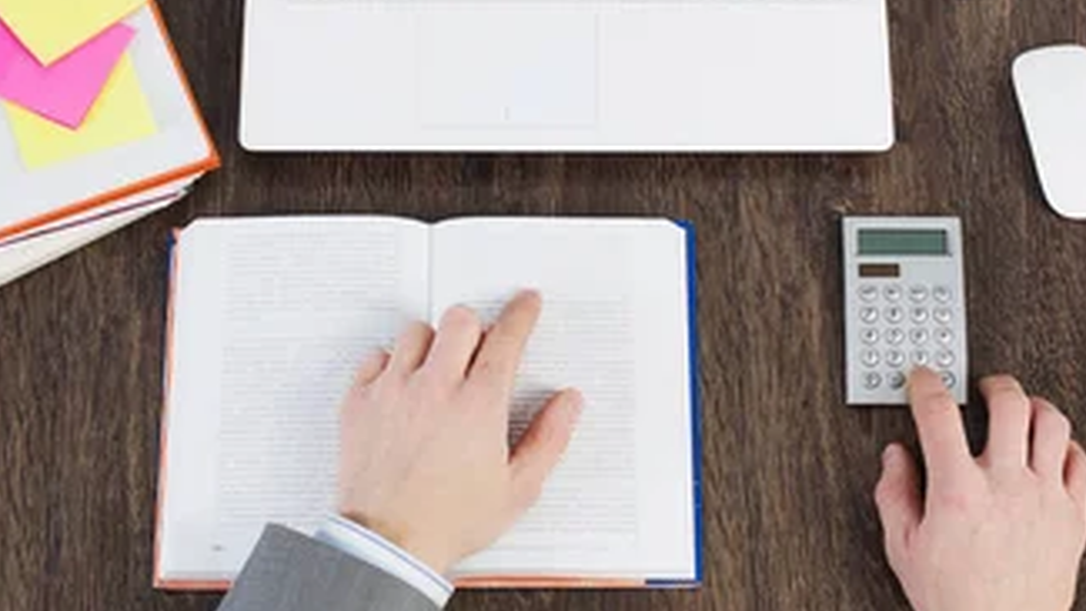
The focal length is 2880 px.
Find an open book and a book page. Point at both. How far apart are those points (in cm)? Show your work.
Open book: pixel (355, 305), depth: about 164.8 cm
Book page: pixel (268, 372), depth: about 163.2 cm
Difference in the image plane: about 6.0 cm
Depth difference = 164.8 - 163.2 = 1.6 cm
Distance = sqrt(difference in the image plane^2 + depth difference^2) = sqrt(6.0^2 + 1.6^2) = 6.2 cm
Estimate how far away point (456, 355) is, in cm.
161.0
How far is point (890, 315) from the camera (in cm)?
165.2
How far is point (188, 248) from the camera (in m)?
1.660
